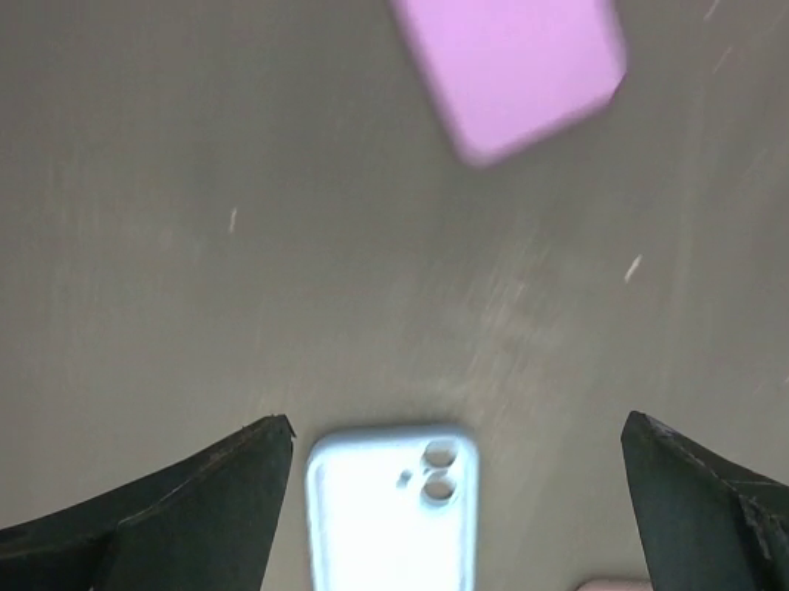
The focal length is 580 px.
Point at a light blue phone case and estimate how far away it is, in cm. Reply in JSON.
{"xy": [389, 491], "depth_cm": 26.9}
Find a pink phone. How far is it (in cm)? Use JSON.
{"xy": [513, 70], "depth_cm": 21.4}
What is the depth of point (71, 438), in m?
0.24
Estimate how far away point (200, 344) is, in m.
0.23
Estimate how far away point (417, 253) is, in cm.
23.7
